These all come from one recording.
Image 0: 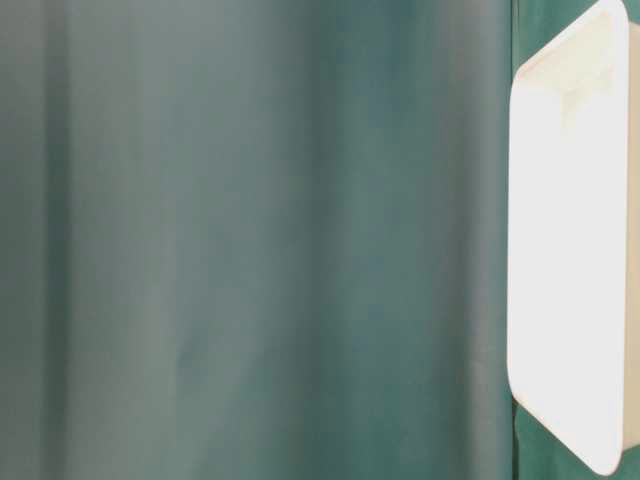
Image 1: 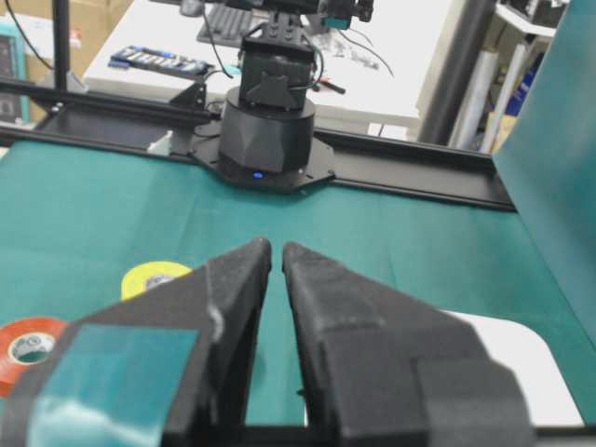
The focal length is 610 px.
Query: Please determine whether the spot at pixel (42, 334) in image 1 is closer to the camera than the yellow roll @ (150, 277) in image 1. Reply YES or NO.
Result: YES.
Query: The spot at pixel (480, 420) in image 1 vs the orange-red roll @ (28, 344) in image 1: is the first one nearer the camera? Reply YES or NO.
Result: YES.
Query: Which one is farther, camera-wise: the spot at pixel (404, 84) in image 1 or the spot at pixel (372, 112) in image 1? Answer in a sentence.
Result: As for the spot at pixel (404, 84) in image 1 and the spot at pixel (372, 112) in image 1, the farther away is the spot at pixel (404, 84) in image 1.
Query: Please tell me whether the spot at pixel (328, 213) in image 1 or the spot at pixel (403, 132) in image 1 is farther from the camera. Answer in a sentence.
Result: Comparing the spot at pixel (328, 213) in image 1 with the spot at pixel (403, 132) in image 1, the object at greater depth is the spot at pixel (403, 132) in image 1.
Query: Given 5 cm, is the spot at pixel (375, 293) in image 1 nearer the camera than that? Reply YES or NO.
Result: NO.
